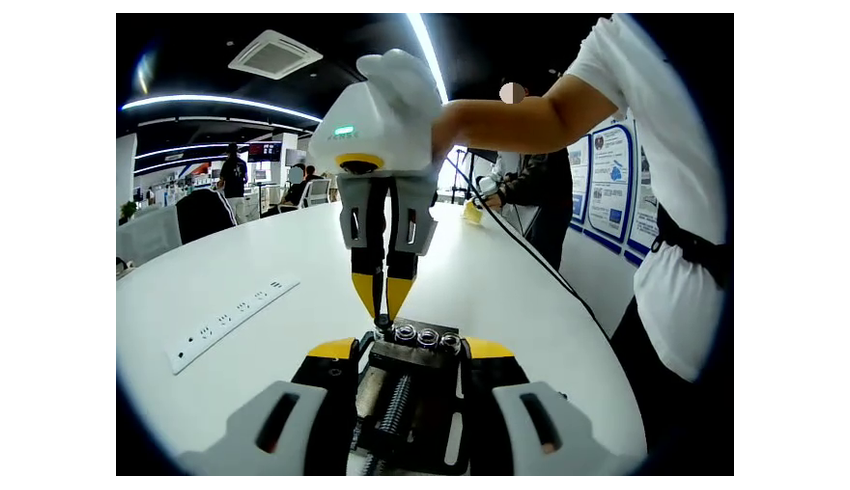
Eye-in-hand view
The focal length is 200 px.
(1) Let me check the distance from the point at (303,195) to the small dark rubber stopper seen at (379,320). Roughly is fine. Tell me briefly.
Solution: Approximately 2.8 m.
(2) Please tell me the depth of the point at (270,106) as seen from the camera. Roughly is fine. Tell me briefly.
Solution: Estimated at 2.8 m.
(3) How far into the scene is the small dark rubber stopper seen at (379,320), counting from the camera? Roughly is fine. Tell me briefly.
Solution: Approximately 0.2 m.
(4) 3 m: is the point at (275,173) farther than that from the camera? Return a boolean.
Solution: True
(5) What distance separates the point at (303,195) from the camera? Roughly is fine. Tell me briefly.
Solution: It's roughly 2.4 m from the lens.
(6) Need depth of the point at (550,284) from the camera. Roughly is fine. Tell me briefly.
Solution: The camera is 0.4 m from the point at (550,284).
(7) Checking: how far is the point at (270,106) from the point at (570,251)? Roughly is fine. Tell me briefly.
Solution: 6.1 m or so.
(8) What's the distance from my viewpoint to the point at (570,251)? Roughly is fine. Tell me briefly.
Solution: 2.0 m from the camera.
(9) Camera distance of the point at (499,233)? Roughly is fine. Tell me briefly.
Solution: 0.9 m or so.
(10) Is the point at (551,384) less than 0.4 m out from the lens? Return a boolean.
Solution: True
